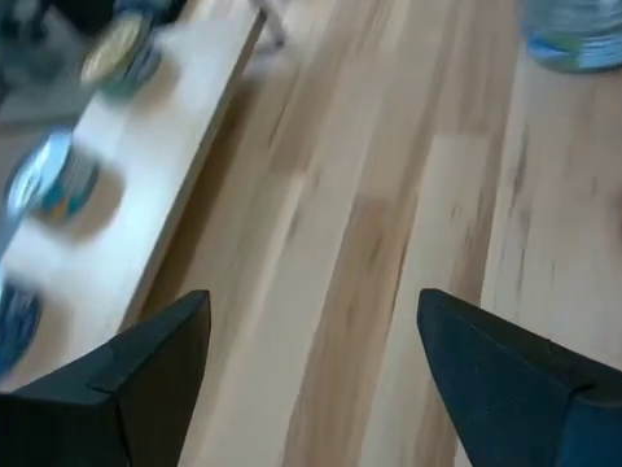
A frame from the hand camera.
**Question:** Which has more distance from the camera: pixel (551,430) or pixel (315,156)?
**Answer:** pixel (315,156)

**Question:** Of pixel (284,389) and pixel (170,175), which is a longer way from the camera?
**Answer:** pixel (170,175)

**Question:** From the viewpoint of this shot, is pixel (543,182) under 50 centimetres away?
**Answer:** yes

